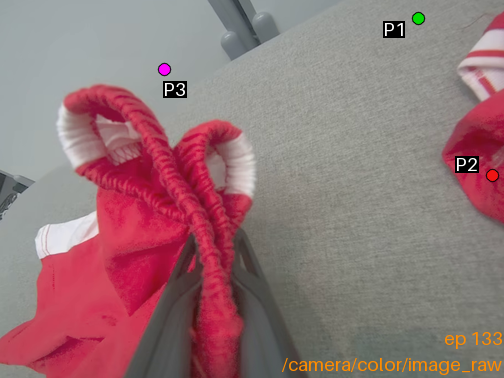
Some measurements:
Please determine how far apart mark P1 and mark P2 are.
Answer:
roughly 13.9 cm
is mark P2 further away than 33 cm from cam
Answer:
No
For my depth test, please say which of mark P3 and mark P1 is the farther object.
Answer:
Mark P3, I'd say.
